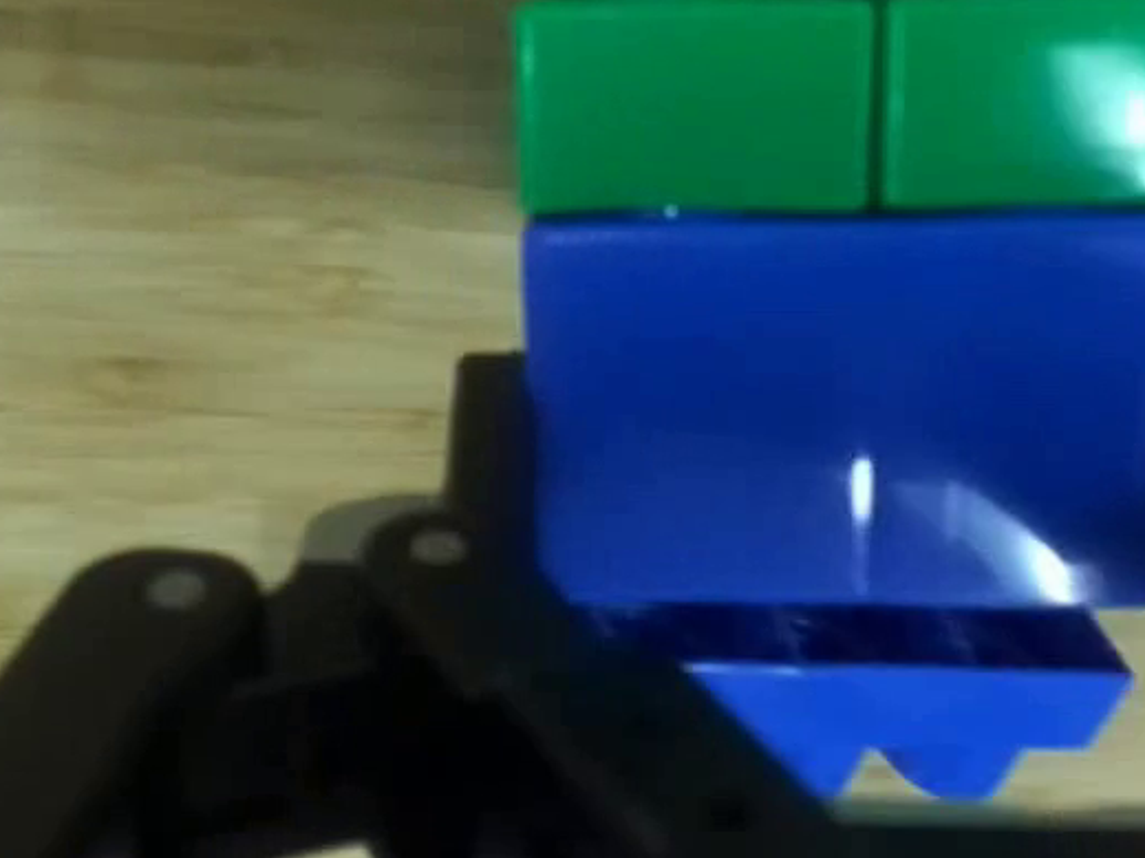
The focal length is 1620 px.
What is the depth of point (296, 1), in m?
0.214
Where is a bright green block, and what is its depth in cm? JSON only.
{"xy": [691, 98], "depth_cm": 14.6}
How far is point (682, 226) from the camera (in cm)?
14.8
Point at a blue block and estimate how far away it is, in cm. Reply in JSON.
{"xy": [879, 406], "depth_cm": 15.1}
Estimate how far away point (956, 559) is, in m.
0.154
